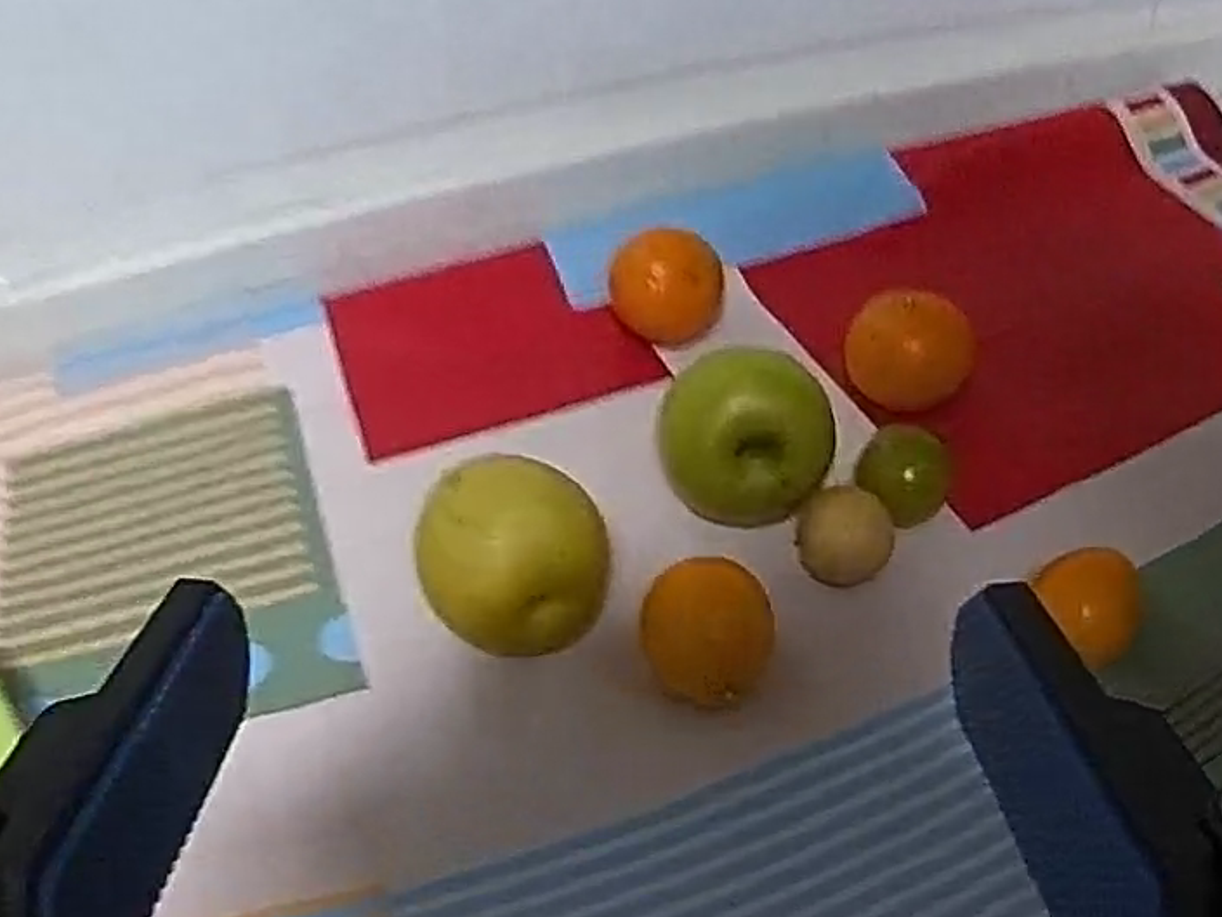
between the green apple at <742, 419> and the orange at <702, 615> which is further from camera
The green apple, it's more distant.
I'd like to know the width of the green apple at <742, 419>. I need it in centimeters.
Best guess: 4.9 centimeters.
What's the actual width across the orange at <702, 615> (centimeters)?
Roughly 3.2 centimeters.
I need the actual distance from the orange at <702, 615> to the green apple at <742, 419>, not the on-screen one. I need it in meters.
Estimated: 0.059 meters.
